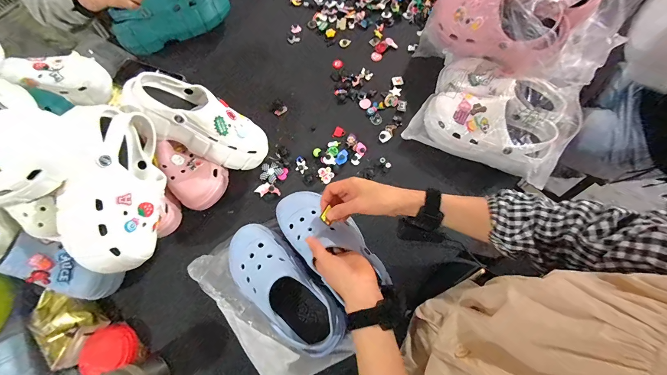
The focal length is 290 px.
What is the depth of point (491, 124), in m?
0.55
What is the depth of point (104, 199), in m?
0.42
